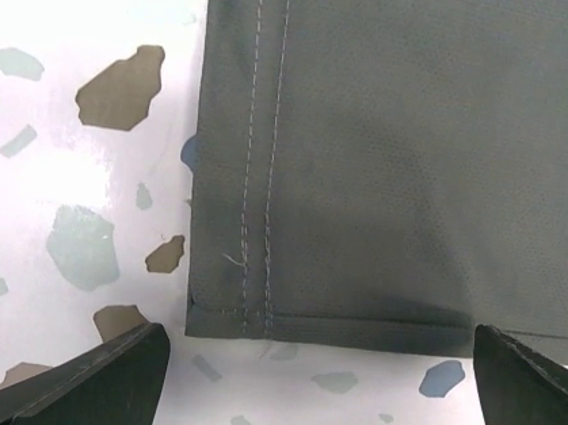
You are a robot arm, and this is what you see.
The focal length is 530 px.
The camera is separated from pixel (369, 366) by 6.2 inches.
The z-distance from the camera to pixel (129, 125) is 5.5 inches.
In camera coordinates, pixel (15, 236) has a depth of 5.7 inches.
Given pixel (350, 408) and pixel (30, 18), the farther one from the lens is pixel (350, 408).
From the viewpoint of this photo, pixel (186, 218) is 5.8 inches away.
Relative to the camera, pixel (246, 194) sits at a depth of 5.7 inches.
